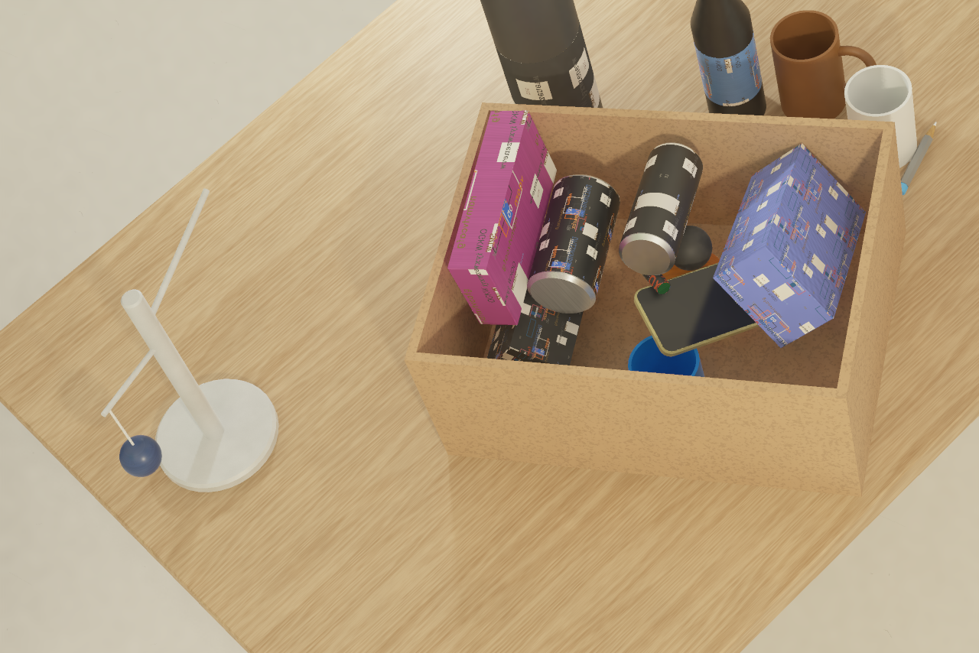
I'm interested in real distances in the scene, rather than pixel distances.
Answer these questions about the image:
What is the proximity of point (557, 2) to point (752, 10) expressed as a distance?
12.55 inches

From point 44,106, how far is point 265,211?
143.4 cm

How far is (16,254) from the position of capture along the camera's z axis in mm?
3439

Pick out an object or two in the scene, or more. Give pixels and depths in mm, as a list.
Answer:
- can (574, 244): 1995 mm
- ball (694, 249): 2003 mm

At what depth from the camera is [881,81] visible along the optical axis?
83.61 inches

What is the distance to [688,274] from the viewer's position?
6.521 feet

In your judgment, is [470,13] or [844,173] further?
[470,13]

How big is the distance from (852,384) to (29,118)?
2.11 meters

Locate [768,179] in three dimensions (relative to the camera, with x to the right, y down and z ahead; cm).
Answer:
(26.1, -13.8, 199.7)

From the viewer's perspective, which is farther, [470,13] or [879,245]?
[470,13]

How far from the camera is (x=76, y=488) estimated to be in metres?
3.15

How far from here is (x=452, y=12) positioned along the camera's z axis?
2.40 m

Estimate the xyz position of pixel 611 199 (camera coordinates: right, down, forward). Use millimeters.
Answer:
(116, -121, 2037)

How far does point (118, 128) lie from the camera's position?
3.54 meters

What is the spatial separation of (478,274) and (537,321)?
4.63 inches

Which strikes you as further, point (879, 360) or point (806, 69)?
point (806, 69)

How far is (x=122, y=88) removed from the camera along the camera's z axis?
3595 mm

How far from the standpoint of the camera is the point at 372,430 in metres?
2.10
